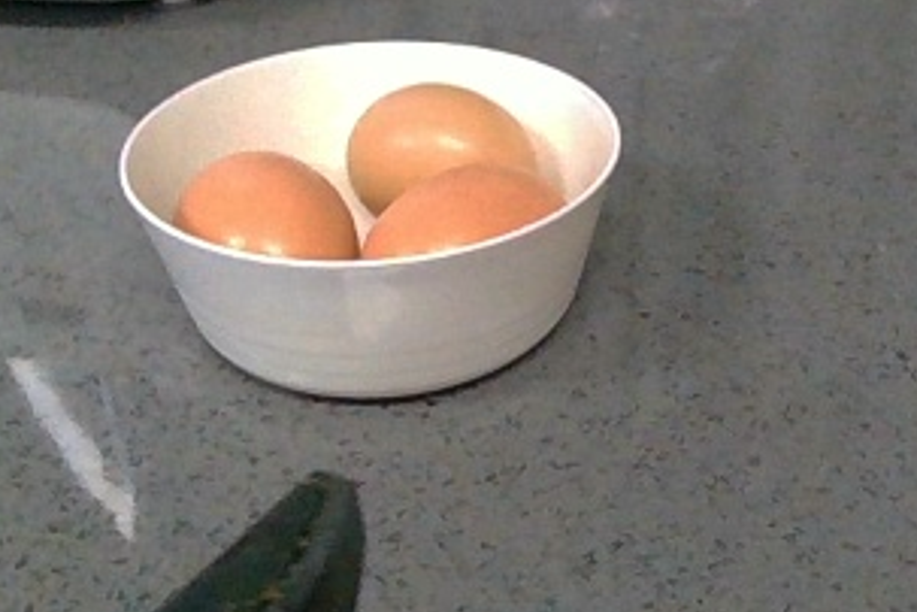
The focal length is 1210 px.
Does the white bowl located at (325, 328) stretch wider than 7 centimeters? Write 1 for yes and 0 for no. 1
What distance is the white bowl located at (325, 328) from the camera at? ~25.7 centimeters
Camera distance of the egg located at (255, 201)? ~27.8 centimeters
